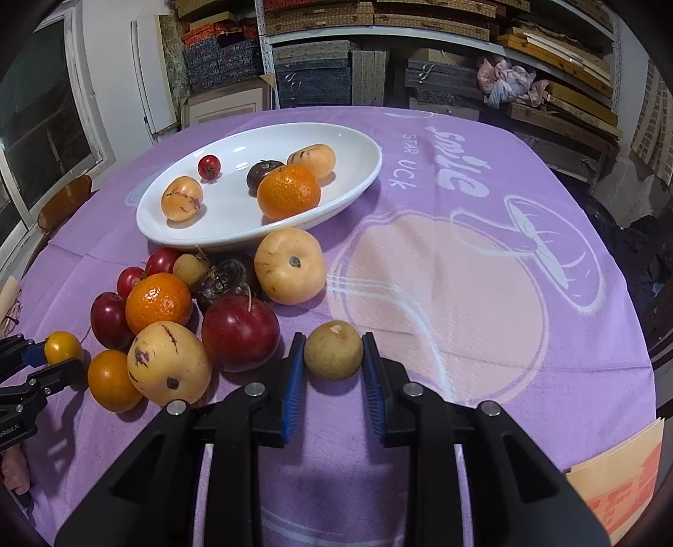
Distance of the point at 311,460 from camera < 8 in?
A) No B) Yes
B
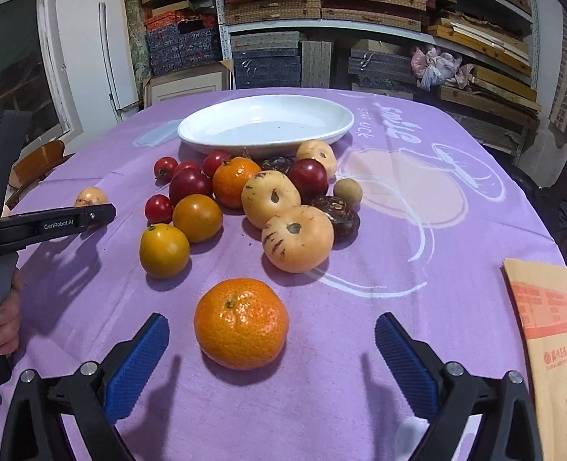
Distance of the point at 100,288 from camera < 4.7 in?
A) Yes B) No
B
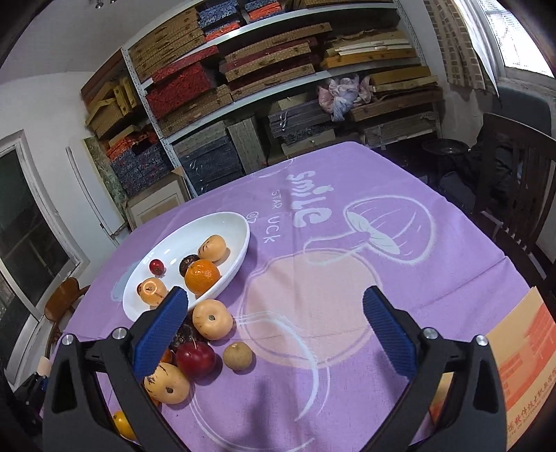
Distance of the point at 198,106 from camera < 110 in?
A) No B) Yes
B
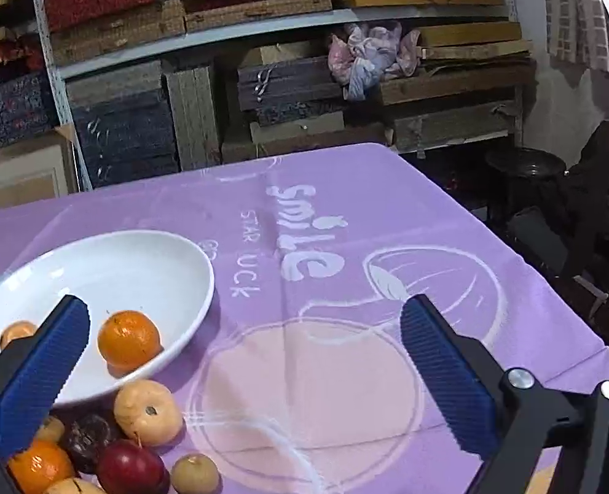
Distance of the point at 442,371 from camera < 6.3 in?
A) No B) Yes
B
